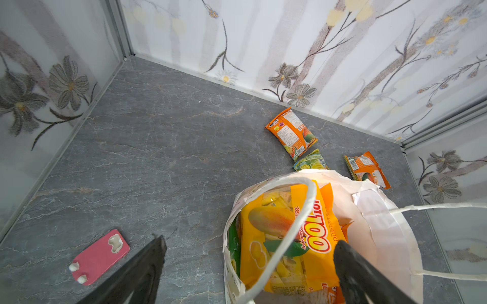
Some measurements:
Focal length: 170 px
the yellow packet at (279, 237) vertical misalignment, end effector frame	down 13.4 cm
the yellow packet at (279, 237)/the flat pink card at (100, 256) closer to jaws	the yellow packet
